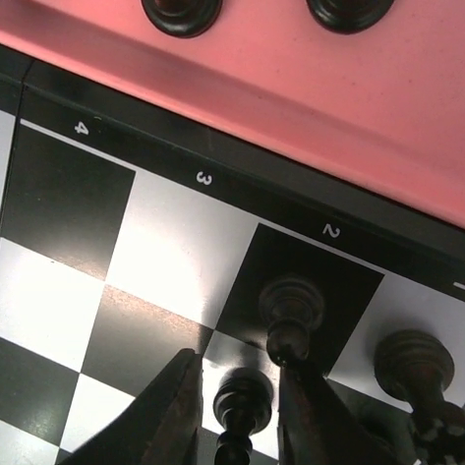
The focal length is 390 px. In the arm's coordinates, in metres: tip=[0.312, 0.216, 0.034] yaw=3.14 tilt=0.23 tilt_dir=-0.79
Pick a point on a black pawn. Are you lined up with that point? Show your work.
Black pawn: pixel (242, 403)
Going straight down, the gripper lands at: (248, 357)
Offset right in the picture ~ -0.001 m
Offset up in the picture ~ -0.009 m
Picture right, in the arm's axes = (cos(yaw), sin(yaw)) = (cos(3.14), sin(3.14)) = (-1.000, 0.002)
Picture up, in the arm's axes = (-sin(yaw), cos(yaw)) = (-0.002, -1.000)
Move = offset right * picture right + offset up * picture up = -0.001 * (-1.000, 0.002) + (-0.009) * (-0.002, -1.000) = (0.001, 0.009) m
Target = tip + move = (0.312, 0.216) + (0.001, 0.009) = (0.313, 0.225) m
Distance to move = sqrt(0.001**2 + 0.009**2) = 0.009 m
Lined up (within 0.02 m)? 0.009 < 0.02, so yes
